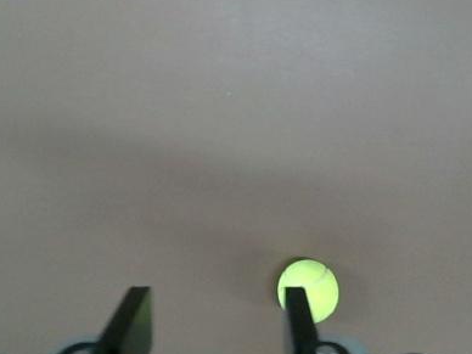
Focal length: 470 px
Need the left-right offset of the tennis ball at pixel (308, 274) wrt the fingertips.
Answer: The lateral move that lines the hand up with the tennis ball at pixel (308, 274) is 7.9 centimeters to the right.
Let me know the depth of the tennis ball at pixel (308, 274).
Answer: The tennis ball at pixel (308, 274) appears at a camera distance of 52.0 centimeters.
